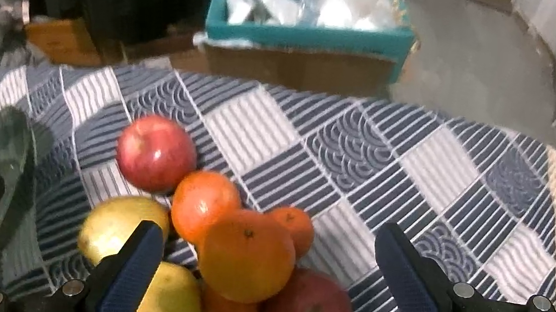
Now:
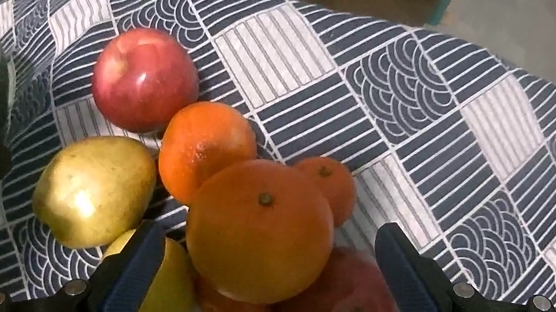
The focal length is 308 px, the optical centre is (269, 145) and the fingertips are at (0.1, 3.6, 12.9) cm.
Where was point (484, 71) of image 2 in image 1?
[420, 127]
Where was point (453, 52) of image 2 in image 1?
[393, 116]
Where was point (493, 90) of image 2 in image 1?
[428, 141]
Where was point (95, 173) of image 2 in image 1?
[127, 222]
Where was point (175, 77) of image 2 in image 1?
[181, 153]
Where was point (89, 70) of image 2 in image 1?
[109, 143]
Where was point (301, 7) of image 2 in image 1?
[271, 90]
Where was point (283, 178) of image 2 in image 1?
[260, 220]
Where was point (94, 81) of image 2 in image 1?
[118, 155]
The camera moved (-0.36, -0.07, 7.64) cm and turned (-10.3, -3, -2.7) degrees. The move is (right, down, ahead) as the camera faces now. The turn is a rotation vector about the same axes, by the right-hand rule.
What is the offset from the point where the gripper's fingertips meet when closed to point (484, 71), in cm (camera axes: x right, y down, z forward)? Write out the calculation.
Same point in image 1: (420, 127)
Lens distortion: too large to triangulate
Depth ≈ 21.1 cm
Right of the camera ≈ 18.5 cm
Down from the camera ≈ -6.3 cm
Offset = (right, down, depth) − fingertips = (18.5, -6.3, 21.1) − (0.1, 3.6, 12.9) = (18.4, -9.9, 8.2) cm
Between the fingers? no
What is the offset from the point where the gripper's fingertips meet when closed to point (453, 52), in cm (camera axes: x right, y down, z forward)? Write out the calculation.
Same point in image 1: (393, 116)
Lens distortion: too large to triangulate
Depth ≈ 21.8 cm
Right of the camera ≈ 15.6 cm
Down from the camera ≈ -7.9 cm
Offset = (right, down, depth) − fingertips = (15.6, -7.9, 21.8) − (0.1, 3.6, 12.9) = (15.5, -11.5, 8.9) cm
Between the fingers? no
